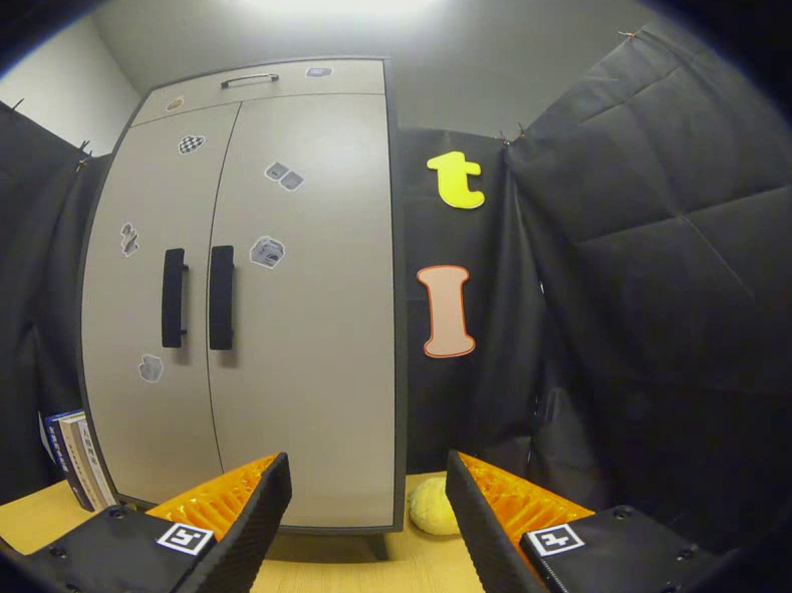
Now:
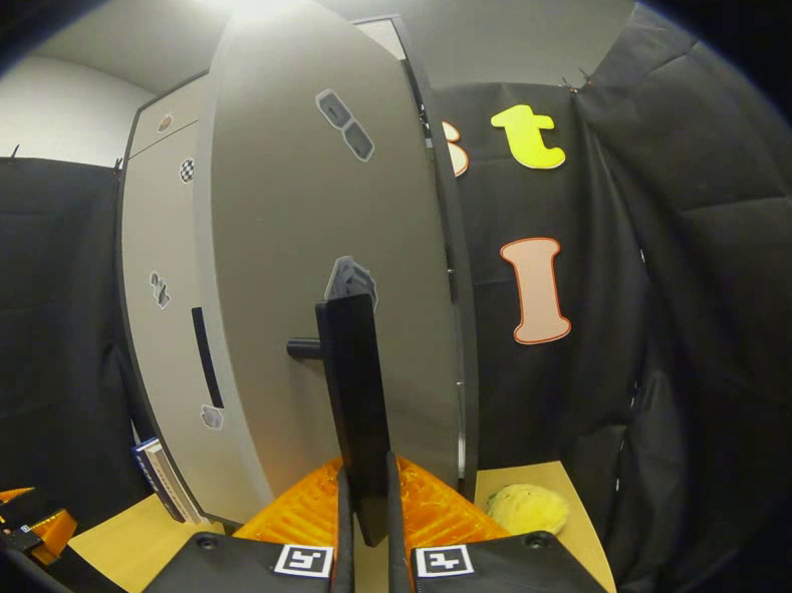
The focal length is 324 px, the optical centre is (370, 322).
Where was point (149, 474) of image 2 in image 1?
[59, 451]
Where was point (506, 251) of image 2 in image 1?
[422, 274]
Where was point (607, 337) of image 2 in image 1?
[508, 356]
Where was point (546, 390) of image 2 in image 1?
[450, 402]
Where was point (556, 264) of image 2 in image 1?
[465, 289]
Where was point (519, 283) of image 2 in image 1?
[431, 303]
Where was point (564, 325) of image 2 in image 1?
[469, 343]
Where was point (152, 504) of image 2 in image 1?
[57, 491]
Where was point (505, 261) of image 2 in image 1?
[420, 283]
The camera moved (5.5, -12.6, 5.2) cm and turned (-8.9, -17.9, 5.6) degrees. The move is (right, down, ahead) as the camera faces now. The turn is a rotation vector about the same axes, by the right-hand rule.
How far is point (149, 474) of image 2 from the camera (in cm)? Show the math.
Match in image 1: (59, 451)
Lens distortion: too large to triangulate
Depth by eye ≈ 56.0 cm
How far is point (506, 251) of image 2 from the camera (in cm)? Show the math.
Match in image 1: (422, 274)
Lens distortion: too large to triangulate
Depth by eye ≈ 82.3 cm
